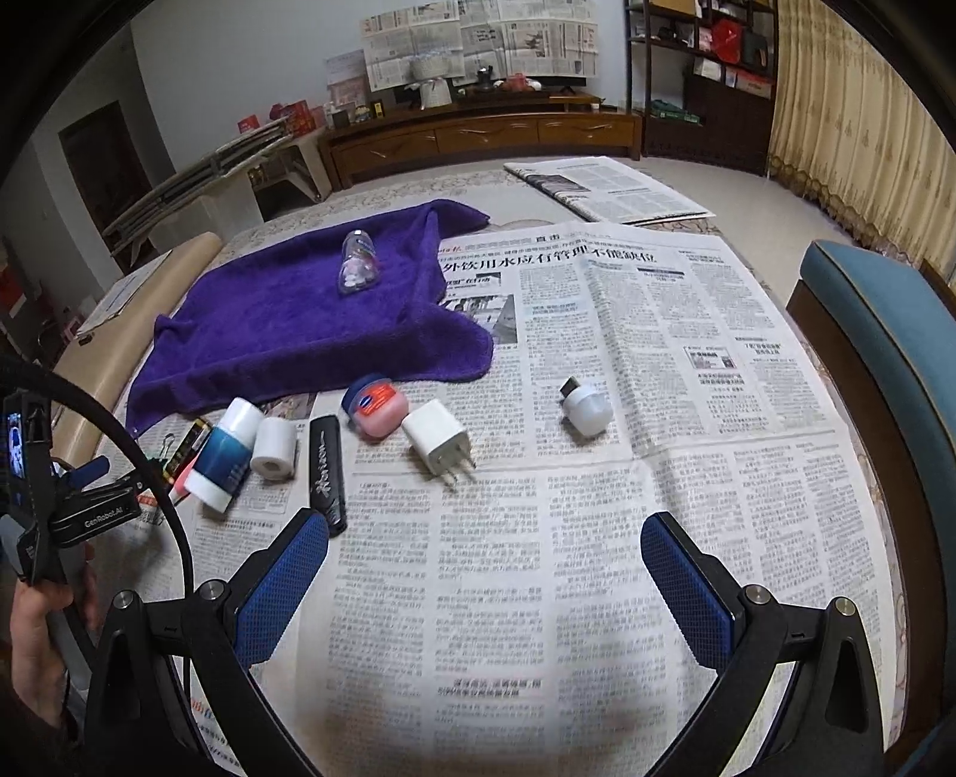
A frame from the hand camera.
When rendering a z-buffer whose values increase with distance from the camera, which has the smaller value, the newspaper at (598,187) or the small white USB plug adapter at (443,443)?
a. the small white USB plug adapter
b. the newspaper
a

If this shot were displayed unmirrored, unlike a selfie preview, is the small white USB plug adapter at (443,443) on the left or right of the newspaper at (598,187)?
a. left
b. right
a

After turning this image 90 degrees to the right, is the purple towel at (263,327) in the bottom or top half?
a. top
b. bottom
a

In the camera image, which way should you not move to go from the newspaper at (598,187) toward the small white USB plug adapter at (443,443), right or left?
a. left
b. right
b

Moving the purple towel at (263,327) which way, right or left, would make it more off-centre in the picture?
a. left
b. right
a

